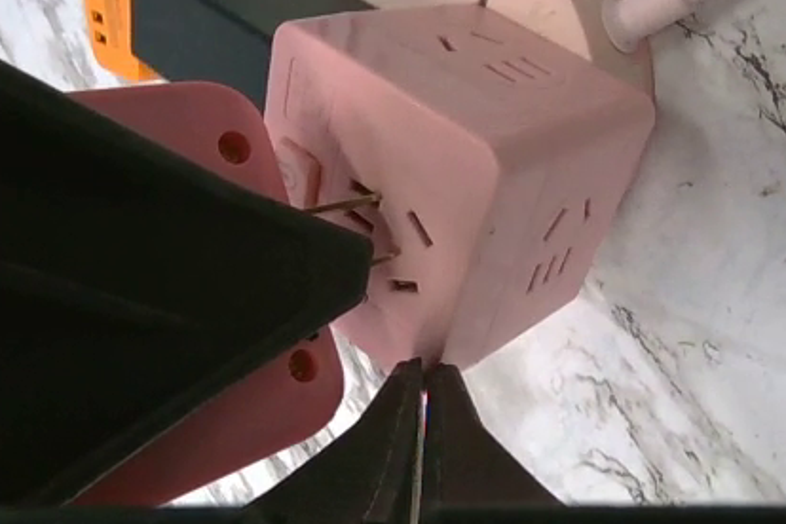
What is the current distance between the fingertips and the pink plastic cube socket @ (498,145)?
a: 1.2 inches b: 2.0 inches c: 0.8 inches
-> b
